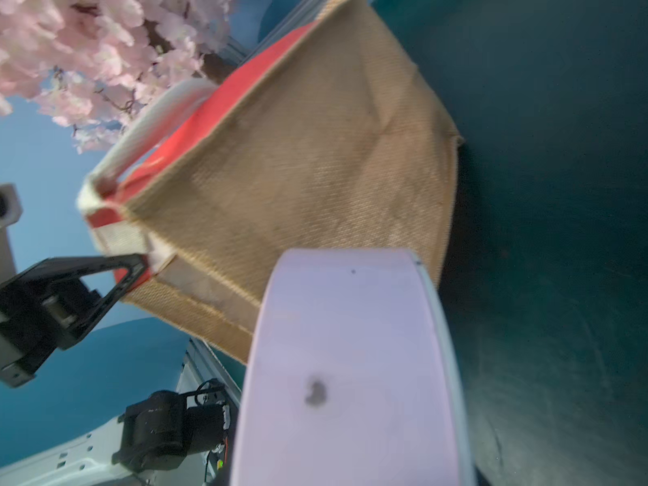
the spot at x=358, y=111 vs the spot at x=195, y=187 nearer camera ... The spot at x=195, y=187.
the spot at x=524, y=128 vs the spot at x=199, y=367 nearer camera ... The spot at x=524, y=128.
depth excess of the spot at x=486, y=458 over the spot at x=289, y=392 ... 145 mm.
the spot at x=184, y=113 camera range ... 197 mm.
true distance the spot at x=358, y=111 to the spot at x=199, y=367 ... 736 mm.
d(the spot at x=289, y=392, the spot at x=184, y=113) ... 202 mm.
